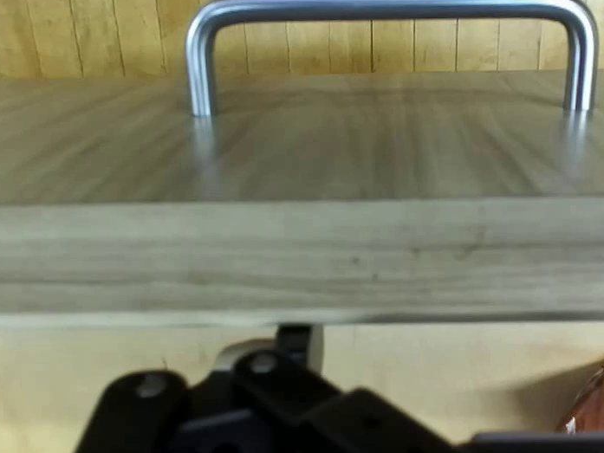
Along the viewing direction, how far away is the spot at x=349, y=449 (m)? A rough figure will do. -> around 0.08 m
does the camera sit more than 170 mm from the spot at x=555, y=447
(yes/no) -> no
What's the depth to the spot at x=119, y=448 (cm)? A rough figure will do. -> around 9 cm
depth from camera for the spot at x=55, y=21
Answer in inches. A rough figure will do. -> around 36 in
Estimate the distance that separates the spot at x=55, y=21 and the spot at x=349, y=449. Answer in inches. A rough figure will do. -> around 37 in
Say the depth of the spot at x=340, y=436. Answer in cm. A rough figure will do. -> around 9 cm
